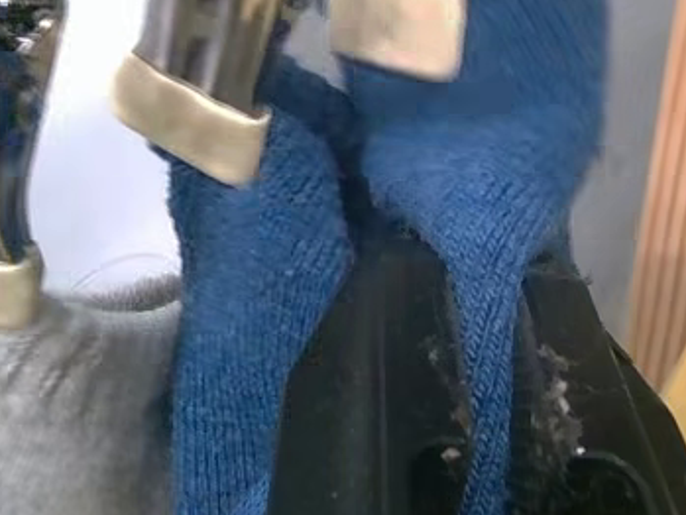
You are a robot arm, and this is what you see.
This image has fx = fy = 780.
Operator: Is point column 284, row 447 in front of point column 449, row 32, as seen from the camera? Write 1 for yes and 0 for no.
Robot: 1
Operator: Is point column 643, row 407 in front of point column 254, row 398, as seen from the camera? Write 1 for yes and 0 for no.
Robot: 1
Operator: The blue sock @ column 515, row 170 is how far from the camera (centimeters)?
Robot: 8 centimetres
